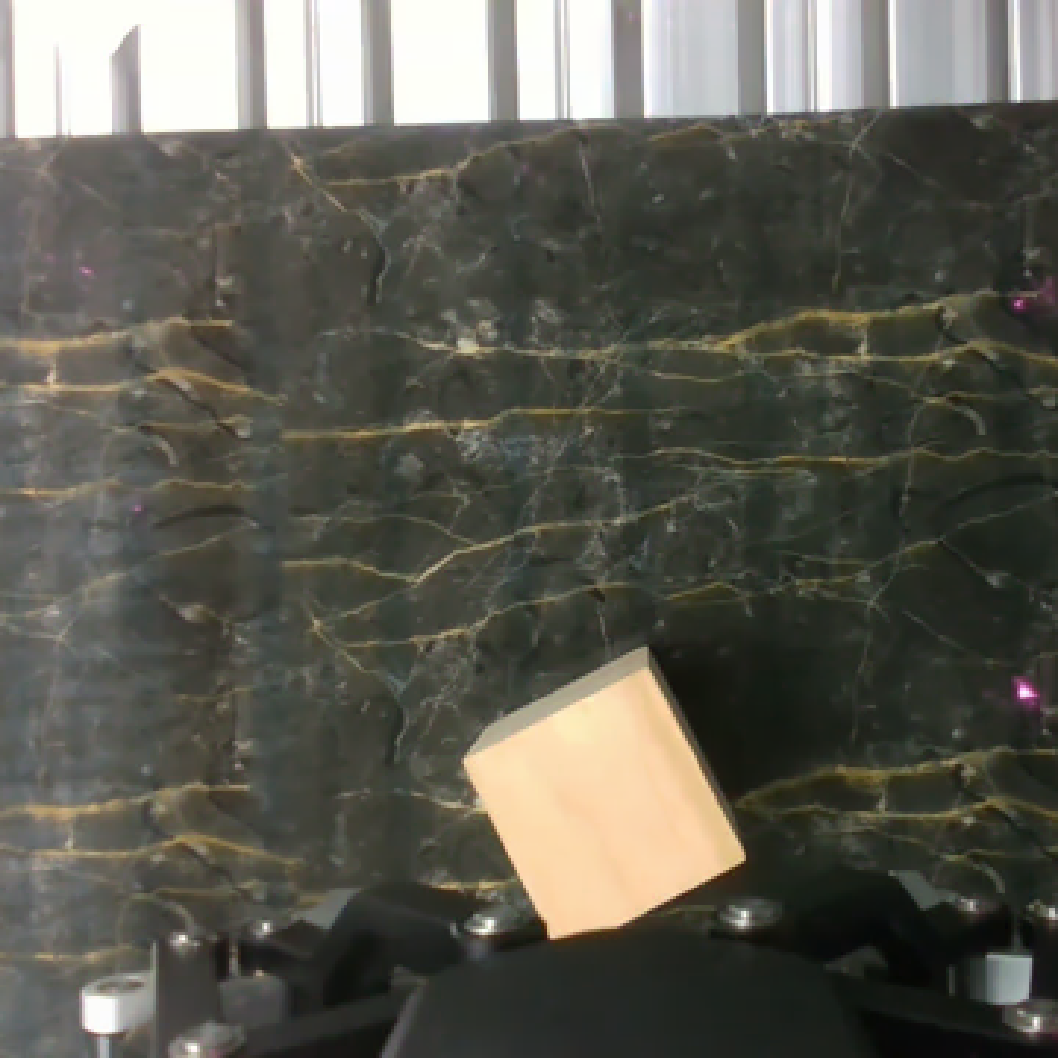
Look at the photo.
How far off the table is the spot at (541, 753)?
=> 5.9 centimetres
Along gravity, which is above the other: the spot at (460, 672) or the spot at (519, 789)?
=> the spot at (519, 789)
